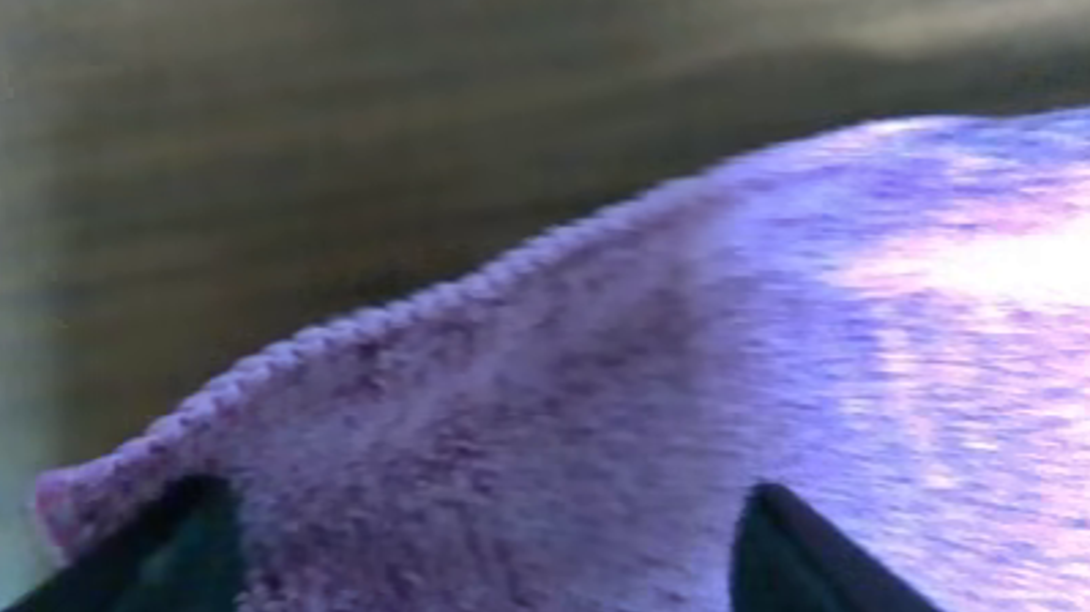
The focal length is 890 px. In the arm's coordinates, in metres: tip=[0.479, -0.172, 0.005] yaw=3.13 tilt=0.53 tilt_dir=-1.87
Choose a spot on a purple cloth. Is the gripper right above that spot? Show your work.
Purple cloth: pixel (979, 326)
Where the gripper would land: (462, 509)
Offset right in the picture ≈ 0.065 m
Offset up in the picture ≈ 0.020 m
Picture right, in the arm's axes = (cos(yaw), sin(yaw)) = (cos(3.13), sin(3.13)) = (-1.000, 0.012)
Picture up, in the arm's axes = (-sin(yaw), cos(yaw)) = (-0.012, -1.000)
Move = offset right · picture right + offset up · picture up = 0.065 · (-1.000, 0.012) + 0.020 · (-0.012, -1.000) = (-0.065, -0.019) m
Target = tip + move = (0.479, -0.172) + (-0.065, -0.019) = (0.414, -0.191) m
Distance to move = √((-0.065)² + (-0.019)²) = 0.068 m
Lined up (within 0.02 m)? 0.068 ≥ 0.02, so no
